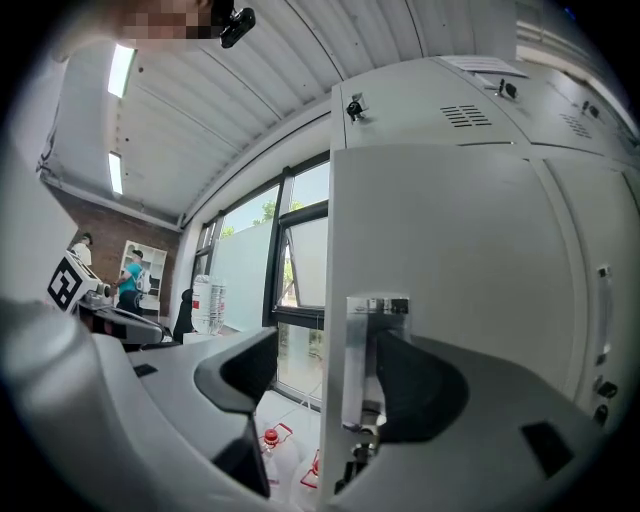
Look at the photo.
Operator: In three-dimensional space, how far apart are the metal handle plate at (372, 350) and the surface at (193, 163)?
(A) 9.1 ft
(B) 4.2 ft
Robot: (A)
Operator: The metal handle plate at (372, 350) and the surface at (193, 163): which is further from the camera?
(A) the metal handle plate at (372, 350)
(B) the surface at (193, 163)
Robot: (B)
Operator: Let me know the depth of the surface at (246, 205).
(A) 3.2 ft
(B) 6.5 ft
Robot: (B)
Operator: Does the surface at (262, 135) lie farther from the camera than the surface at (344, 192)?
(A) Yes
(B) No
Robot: (A)
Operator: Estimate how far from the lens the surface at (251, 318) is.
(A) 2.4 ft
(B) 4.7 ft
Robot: (B)
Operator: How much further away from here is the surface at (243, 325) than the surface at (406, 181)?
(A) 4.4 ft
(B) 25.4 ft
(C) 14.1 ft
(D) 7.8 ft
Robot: (A)
